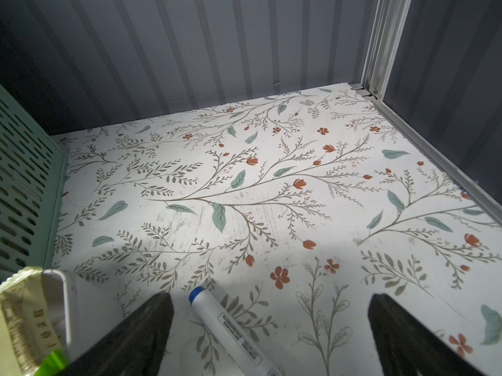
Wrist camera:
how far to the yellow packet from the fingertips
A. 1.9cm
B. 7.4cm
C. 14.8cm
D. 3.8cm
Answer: C
